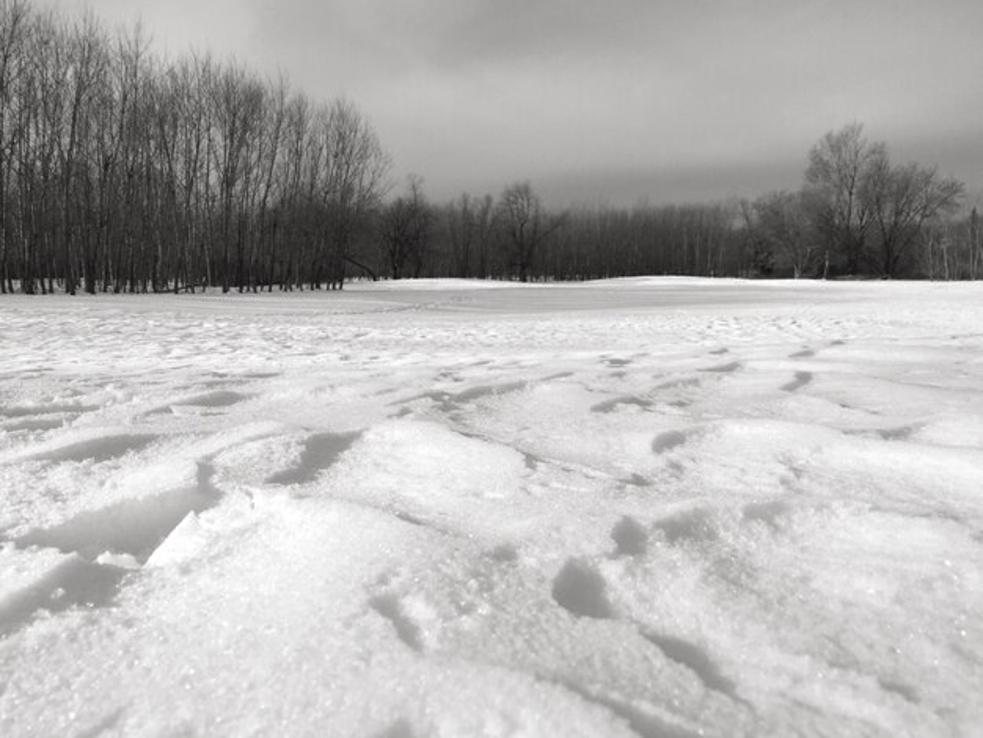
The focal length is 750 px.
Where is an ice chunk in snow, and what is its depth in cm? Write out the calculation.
Location: (179, 544)
Edge pixels: (151, 567), (200, 525)
Apparent size = √((200 − 151)² + (567 − 525)²) = 65 px
Real size ≈ 10.0 cm
Distance from the camera = focal length × real size / apparent size = 750 × 10.0 / 65 = 115.4 cm
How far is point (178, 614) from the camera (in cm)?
98.0
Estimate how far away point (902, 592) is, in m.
1.028
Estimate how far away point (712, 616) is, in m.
0.988
